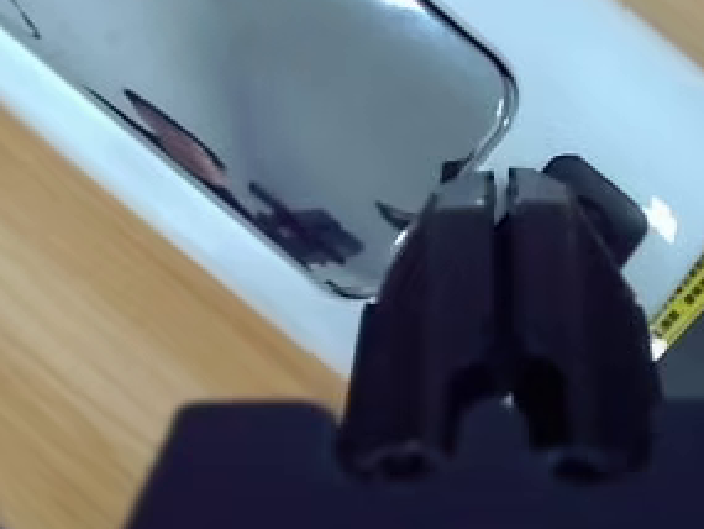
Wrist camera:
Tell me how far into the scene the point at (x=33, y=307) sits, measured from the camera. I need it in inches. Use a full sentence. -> The distance from the camera to the point at (x=33, y=307) is 16.0 in.
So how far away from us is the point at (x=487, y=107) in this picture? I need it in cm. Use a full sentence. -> In this image, the depth of the point at (x=487, y=107) is roughly 11.9 cm.
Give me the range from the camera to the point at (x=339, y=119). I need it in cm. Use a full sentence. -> The range from the camera to the point at (x=339, y=119) is 12.6 cm.
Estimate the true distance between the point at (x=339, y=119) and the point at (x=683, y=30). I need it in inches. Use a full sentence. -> The segment joining the point at (x=339, y=119) and the point at (x=683, y=30) has a length of 9.3 in.
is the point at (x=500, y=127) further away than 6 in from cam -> no
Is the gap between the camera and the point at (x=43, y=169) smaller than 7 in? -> no
